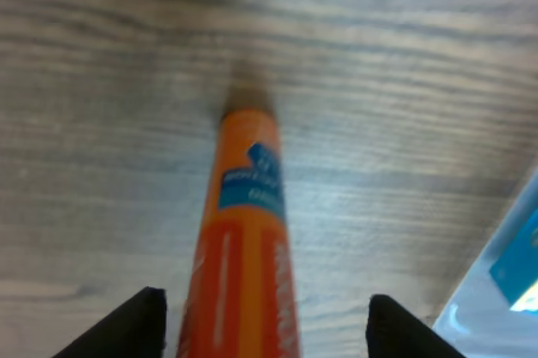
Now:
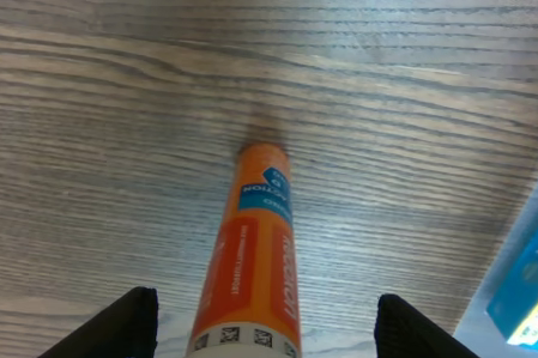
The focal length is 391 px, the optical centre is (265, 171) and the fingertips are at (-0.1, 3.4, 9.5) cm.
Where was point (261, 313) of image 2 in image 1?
out of view
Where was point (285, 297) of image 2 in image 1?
[280, 338]
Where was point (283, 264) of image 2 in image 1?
[276, 286]
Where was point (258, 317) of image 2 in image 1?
out of view
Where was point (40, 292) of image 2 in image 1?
[13, 276]
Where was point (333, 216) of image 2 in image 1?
[329, 184]
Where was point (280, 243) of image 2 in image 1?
[271, 255]
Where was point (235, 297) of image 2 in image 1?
[218, 351]
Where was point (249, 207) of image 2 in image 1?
[232, 205]
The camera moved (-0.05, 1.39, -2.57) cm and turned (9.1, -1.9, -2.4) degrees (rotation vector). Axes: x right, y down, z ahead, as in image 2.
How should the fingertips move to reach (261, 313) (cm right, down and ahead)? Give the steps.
In image 1: out of view, so can't triangulate
Estimated depth ≈ 8.8 cm
Right of the camera = (x - centre x) · depth / focal length = (261 - 265) · 8.8 / 391 = -0.1 cm
Down from the camera = (y - centre y) · depth / focal length = (313 - 171) · 8.8 / 391 = 3.2 cm
Offset = (right, down, depth) - fingertips = (-0.1, 3.2, 8.8) - (-0.1, 3.4, 9.5) = (0.0, -0.2, -0.7) cm
Between the fingers? yes
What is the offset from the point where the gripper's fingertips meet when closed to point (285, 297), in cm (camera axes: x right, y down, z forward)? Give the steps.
In image 1: (280, 338)
Lens distortion: small
Corrected for the turn = (280, 338) rotated by (-9.1, 1.9, 2.4) degrees = (286, 419)
Parallax in y = 419 - 297 = 122 px
Pixels from centre = 419 - 171 = 248 px
Depth = (focal length · move down - pixels from centre · move ahead) / parallax = (391 · 1.39 - 248 · (-2.57)) / 122 = (543.49 - (-637.36)) / 122 = 1180.85 / 122 = 9.7 cm
Right of the camera = (x - centre x) · depth / focal length = (285 - 265) · 9.7 / 391 = 0.5 cm
Down from the camera = (y - centre y) · depth / focal length = (297 - 171) · 9.7 / 391 = 3.1 cm
Offset = (right, down, depth) - fingertips = (0.5, 3.1, 9.7) - (-0.1, 3.4, 9.5) = (0.6, -0.3, 0.2) cm
Between the fingers? yes
